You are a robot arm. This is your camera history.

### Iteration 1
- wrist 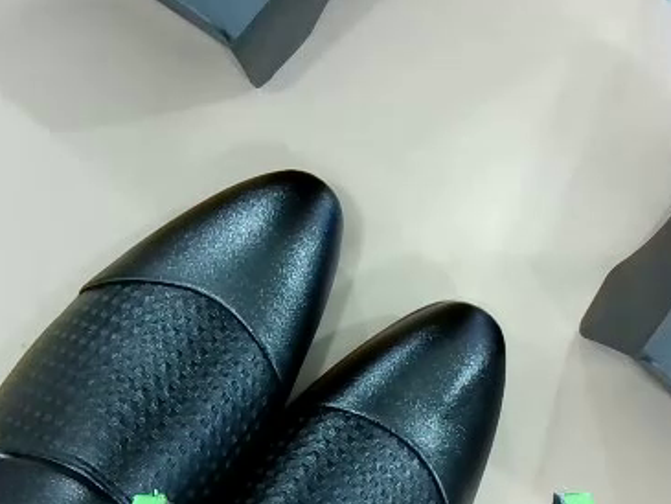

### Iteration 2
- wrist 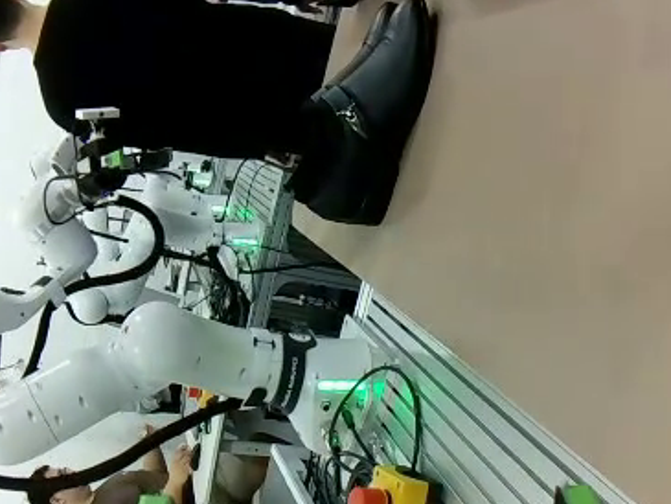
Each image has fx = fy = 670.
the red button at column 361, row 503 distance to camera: 75.1 cm
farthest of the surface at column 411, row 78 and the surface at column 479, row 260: the surface at column 411, row 78
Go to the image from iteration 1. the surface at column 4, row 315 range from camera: 24.8 cm
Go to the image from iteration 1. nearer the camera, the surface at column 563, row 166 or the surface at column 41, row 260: the surface at column 41, row 260
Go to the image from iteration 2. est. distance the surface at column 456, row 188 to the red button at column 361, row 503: 39.6 cm
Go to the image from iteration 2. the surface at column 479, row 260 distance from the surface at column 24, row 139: 445.5 cm
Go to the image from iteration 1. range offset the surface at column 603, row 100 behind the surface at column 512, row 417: 4.8 cm
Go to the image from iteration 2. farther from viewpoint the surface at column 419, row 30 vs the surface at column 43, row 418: the surface at column 43, row 418
